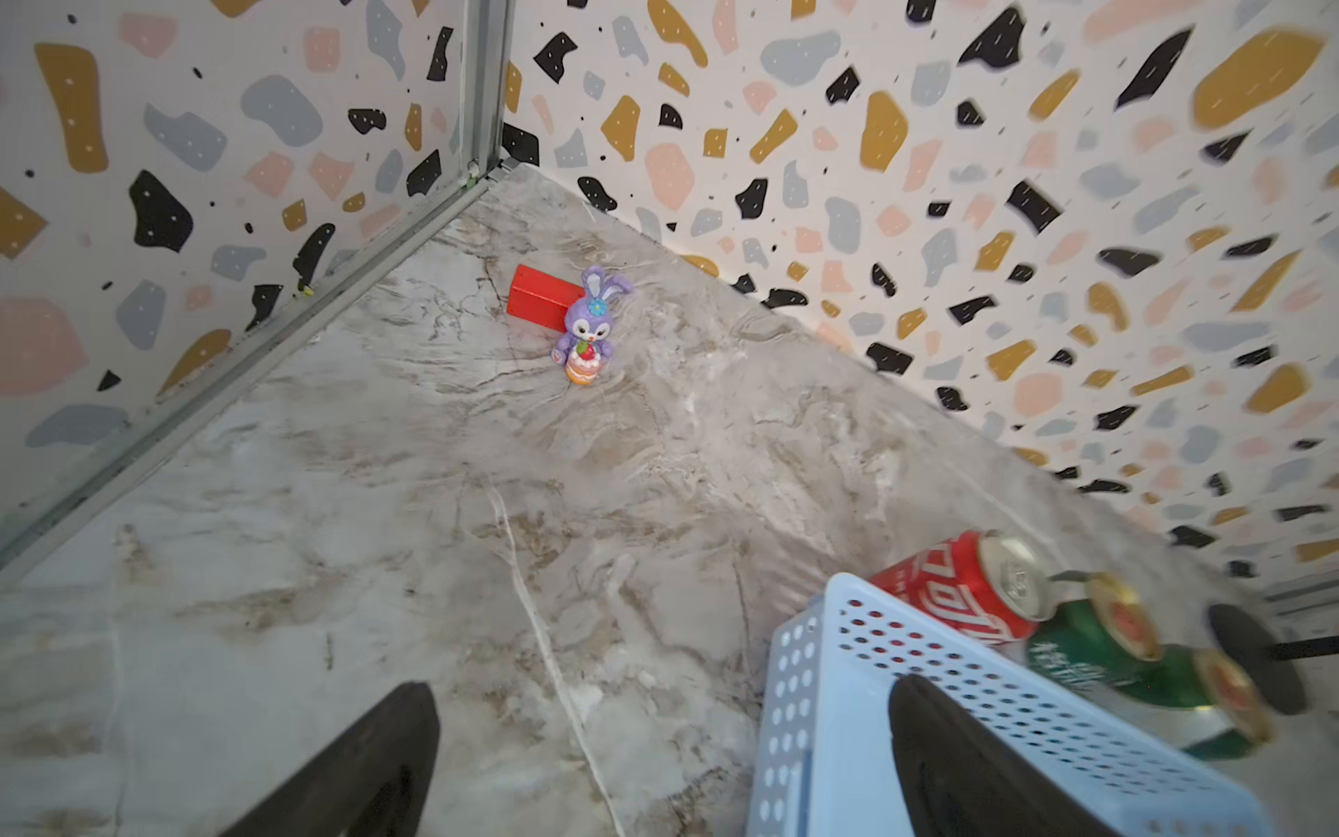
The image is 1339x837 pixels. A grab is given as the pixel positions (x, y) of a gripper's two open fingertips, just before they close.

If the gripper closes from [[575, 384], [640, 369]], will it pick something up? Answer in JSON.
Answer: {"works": false, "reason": "misses"}

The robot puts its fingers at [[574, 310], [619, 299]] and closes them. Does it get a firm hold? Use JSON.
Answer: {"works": false, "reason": "slips"}

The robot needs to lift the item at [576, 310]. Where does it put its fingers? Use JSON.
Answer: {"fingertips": [[578, 285], [616, 324]]}

